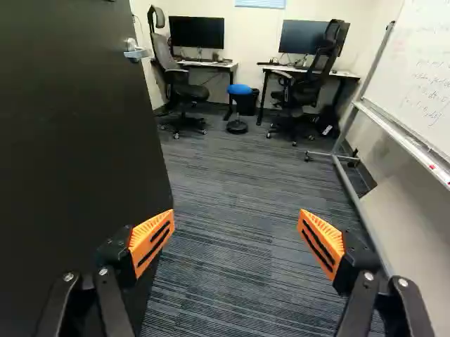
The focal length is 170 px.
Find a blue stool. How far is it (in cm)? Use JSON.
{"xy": [240, 90], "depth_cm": 203.3}
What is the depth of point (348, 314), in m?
0.081
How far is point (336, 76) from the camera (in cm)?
212.1
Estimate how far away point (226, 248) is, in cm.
108.1
